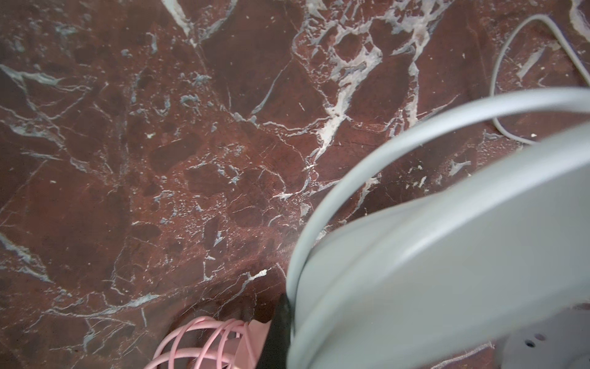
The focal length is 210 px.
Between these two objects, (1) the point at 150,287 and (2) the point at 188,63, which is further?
(1) the point at 150,287

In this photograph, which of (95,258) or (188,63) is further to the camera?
(95,258)

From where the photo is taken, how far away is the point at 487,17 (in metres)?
0.194

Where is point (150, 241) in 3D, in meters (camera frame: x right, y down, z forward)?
(-0.147, 0.054, 0.210)

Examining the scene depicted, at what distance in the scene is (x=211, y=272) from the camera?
0.219 m

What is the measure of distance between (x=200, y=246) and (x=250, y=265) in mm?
55

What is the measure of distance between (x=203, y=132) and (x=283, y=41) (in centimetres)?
10.7

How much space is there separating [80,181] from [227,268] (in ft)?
0.523

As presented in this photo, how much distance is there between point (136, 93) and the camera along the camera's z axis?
7.35 inches

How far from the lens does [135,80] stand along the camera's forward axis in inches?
7.28

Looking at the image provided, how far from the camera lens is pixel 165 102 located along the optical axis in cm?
18.9

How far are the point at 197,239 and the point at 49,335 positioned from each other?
19.0 centimetres

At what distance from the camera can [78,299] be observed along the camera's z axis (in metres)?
0.216

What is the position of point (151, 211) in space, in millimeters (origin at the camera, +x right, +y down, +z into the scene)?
(-142, 25, 205)

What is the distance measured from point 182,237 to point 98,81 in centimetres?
15.1

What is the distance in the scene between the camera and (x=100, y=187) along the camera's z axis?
0.198 m

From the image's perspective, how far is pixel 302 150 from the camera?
8.02 inches

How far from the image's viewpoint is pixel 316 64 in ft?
0.628

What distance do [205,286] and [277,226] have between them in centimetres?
9.9

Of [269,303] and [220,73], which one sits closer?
[220,73]

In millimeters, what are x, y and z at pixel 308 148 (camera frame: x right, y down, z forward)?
(14, -33, 204)
